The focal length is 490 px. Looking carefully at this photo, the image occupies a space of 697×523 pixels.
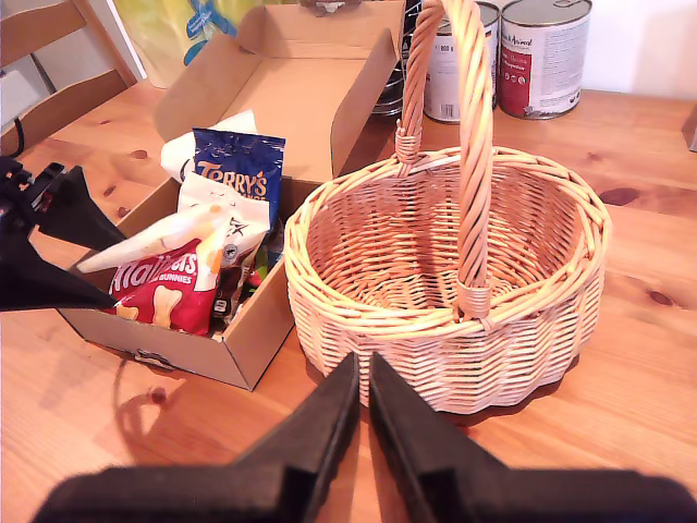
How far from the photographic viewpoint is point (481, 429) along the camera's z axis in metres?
0.343

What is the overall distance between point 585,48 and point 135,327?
571 mm

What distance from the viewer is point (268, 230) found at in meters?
0.448

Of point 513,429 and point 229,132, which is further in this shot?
point 229,132

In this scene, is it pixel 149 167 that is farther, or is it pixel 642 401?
pixel 149 167

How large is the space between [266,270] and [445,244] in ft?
0.555

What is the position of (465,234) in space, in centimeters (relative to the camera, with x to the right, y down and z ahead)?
(4.7, -1.3, 21.1)

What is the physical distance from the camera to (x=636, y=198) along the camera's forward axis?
486 mm

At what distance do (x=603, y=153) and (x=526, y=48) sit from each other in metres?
0.148

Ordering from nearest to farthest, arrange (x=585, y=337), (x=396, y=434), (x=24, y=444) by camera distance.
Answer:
(x=396, y=434), (x=585, y=337), (x=24, y=444)

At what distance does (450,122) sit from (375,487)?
1.561ft

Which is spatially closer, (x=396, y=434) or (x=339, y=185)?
(x=396, y=434)

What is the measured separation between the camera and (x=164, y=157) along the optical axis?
0.506 m

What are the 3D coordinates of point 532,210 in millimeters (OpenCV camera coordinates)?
(134, -41, 376)

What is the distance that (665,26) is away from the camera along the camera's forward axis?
0.562 m

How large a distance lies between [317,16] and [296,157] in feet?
0.680

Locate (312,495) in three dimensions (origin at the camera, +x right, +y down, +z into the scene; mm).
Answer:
(-6, 32, 69)

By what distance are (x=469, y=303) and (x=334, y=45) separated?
1.568 feet

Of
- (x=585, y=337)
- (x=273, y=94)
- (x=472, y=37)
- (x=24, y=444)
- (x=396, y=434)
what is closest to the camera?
(x=396, y=434)

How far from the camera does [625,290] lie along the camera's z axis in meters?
0.408

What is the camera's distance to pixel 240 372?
375 mm

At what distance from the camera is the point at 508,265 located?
1.366 feet

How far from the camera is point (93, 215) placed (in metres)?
0.400
